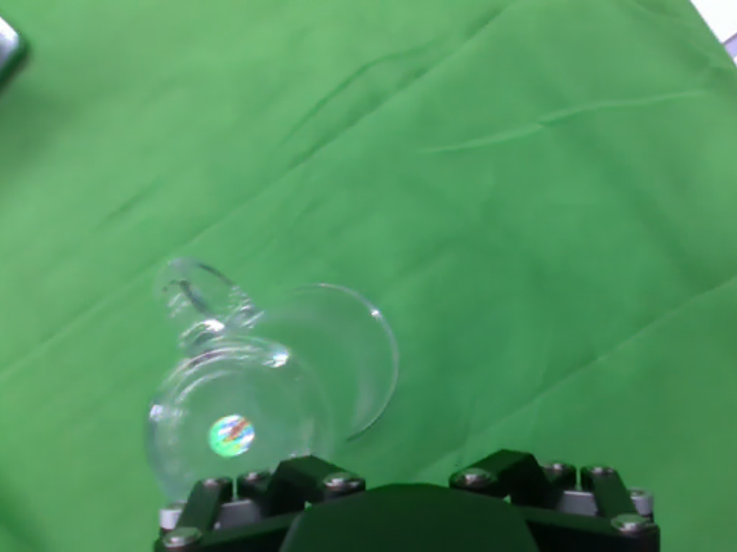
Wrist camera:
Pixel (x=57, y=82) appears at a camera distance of 15.8 inches.
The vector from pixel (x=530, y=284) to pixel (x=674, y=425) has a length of 4.2 inches.
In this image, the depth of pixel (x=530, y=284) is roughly 14.5 inches.
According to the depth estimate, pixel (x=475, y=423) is 14.9 inches from the camera.
